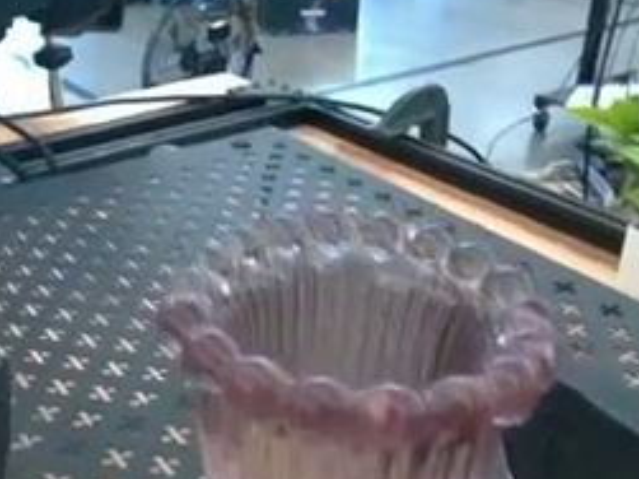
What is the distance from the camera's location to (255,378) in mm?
92

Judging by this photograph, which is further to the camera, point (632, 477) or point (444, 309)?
point (444, 309)

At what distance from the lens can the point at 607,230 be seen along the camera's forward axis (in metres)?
0.592

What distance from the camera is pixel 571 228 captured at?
614 mm

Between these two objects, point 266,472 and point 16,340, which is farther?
point 16,340

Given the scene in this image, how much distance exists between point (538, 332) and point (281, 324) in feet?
0.109

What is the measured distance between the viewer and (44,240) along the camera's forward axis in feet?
0.918

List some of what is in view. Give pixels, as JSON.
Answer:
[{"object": "pink glass cup", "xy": [357, 426]}]

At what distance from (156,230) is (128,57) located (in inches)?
147.17

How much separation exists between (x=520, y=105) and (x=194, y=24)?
138.0 cm

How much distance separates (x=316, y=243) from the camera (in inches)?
4.59

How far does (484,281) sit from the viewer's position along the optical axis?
11.1cm

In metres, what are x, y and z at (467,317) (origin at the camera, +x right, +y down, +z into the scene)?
(0.018, 0.010, 0.109)

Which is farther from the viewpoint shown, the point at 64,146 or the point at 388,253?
the point at 64,146

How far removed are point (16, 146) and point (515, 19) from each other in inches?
170.61

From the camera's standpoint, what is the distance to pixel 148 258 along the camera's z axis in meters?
0.274

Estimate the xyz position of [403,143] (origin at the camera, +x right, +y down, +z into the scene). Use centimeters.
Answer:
(6.7, -8.1, 72.3)

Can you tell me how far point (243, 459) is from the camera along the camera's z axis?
0.098 meters
